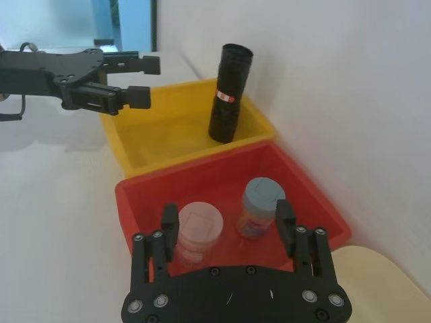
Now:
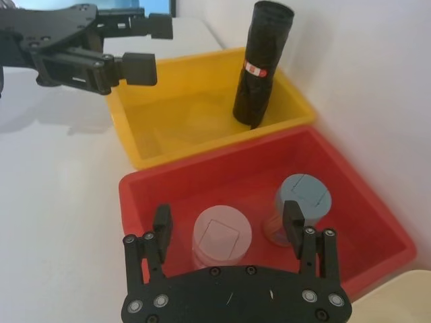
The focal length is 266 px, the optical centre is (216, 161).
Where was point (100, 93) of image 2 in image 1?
[110, 114]
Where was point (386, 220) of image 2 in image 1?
[329, 211]
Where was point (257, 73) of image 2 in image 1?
[227, 99]
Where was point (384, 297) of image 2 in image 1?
hidden
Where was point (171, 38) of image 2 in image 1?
[159, 73]
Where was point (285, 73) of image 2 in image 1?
[251, 99]
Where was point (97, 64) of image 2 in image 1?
[110, 94]
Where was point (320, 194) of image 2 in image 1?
[276, 192]
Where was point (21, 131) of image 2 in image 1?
[22, 150]
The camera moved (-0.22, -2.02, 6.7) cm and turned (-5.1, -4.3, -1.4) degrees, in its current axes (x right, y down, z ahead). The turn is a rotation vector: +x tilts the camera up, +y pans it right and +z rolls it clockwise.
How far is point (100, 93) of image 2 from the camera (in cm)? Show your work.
Match in image 1: (110, 114)
Lens distortion: small
With the camera's turn undone = (110, 114) rotated by (5.1, 4.3, 1.4) degrees = (132, 88)
Disparity in x = 132 − 100 = 32 px
Pixels from centre = 132 − 216 = -84 px
Depth = (focal length × move right − pixels from centre × move ahead) ÷ disparity = (266 × (-0.22) − (-84) × 6.7) ÷ 32 = (-58.52 − (-562.8)) ÷ 32 = 504.28 ÷ 32 = 15.8 cm
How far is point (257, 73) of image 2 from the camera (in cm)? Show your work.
Match in image 1: (227, 99)
Lens distortion: small
With the camera's turn undone = (227, 99) rotated by (5.1, 4.3, 1.4) degrees = (250, 74)
Disparity in x = 250 − 257 = -7 px, too small to triangulate
Depth by eye ≈ 33.6 cm
